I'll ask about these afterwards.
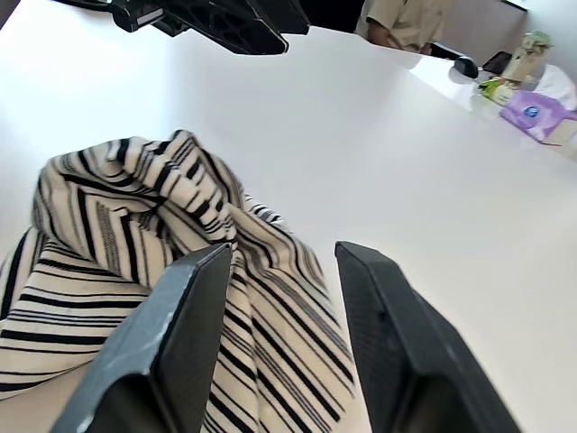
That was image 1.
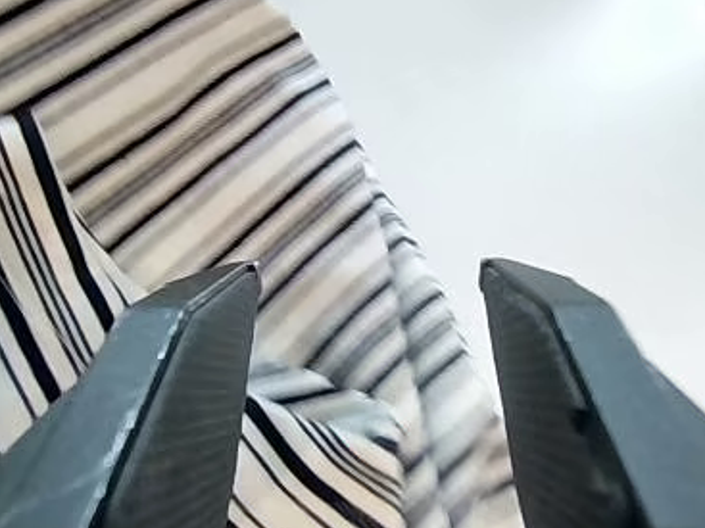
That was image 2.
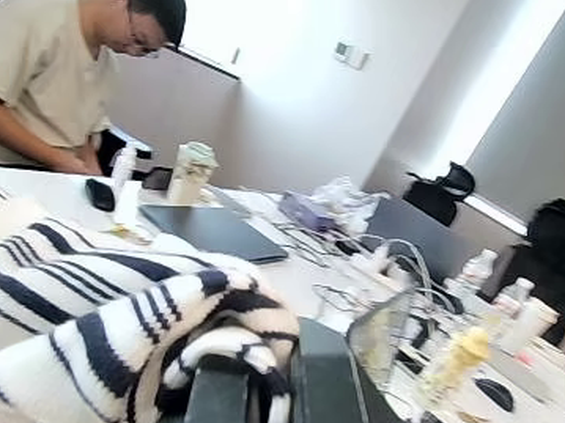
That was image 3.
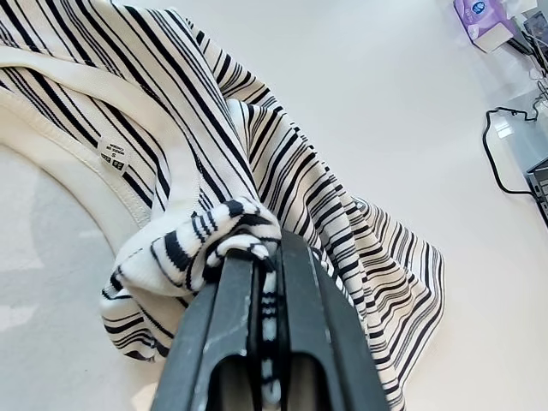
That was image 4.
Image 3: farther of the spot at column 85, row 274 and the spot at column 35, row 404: the spot at column 85, row 274
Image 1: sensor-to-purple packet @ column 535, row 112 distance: 601mm
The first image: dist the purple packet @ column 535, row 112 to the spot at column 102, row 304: 849mm
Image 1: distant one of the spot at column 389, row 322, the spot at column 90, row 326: the spot at column 90, row 326
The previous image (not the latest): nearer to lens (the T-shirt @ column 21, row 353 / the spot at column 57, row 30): the T-shirt @ column 21, row 353
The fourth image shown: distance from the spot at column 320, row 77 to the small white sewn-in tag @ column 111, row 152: 208mm
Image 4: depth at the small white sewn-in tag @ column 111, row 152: 132mm
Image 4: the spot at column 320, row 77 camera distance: 256mm
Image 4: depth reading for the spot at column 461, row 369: 237mm
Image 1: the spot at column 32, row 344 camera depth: 134mm
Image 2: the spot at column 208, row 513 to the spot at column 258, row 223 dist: 111mm
